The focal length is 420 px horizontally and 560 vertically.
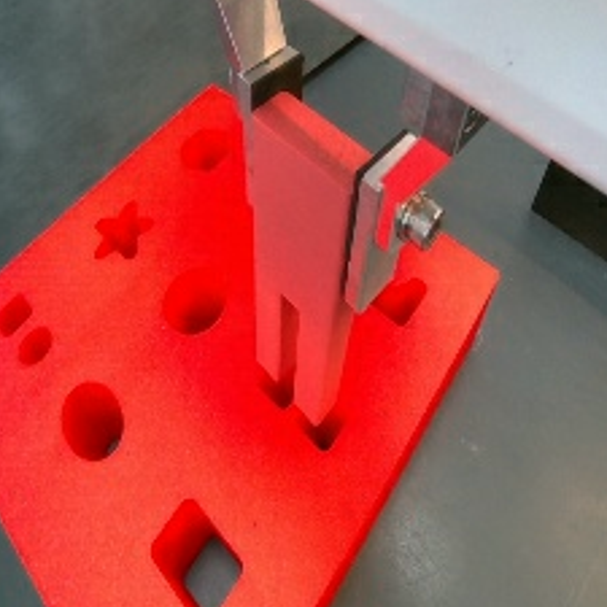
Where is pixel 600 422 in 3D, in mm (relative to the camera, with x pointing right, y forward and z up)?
(168, 242, -51)

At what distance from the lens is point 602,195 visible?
0.28 metres

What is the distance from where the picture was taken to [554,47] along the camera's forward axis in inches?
2.48

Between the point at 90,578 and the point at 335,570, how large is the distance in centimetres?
10.1

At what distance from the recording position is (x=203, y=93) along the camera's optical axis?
317 millimetres

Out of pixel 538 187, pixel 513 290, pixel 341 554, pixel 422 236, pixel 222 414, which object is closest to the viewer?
pixel 422 236

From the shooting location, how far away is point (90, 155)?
305 mm

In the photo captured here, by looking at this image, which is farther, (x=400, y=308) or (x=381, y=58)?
(x=381, y=58)

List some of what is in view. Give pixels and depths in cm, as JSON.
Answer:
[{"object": "board", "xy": [114, 524], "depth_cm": 17.7}]

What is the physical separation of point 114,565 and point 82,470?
38mm

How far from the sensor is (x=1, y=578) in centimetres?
21.4

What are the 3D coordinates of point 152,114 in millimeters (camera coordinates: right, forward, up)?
(-118, 327, 110)

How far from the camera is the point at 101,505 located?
18.1 centimetres

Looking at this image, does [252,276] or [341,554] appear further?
[252,276]

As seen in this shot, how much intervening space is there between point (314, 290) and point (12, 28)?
0.920ft

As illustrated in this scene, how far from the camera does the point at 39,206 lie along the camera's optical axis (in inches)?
11.44

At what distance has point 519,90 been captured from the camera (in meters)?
0.07

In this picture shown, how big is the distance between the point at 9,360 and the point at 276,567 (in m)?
0.17
